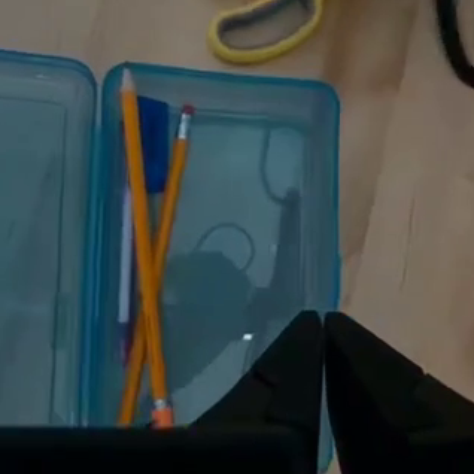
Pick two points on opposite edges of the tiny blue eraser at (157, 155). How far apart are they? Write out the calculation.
Real size ≈ 5.1 cm
Edge pixels: (153, 99), (161, 191)
Apparent size = sqrt((161 - 153)^2 + (191 - 99)^2) = 92 px
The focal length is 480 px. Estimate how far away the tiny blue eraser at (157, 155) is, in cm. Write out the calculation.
Depth = focal length * real size / apparent size = 480 * 5.1 / 92 = 26.6 cm
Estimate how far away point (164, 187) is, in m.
0.271
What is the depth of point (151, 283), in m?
0.260
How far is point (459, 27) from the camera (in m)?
0.310
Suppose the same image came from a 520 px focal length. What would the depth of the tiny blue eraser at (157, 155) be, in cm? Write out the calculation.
Depth = focal length * real size / apparent size = 520 * 5.1 / 92 = 28.8 cm
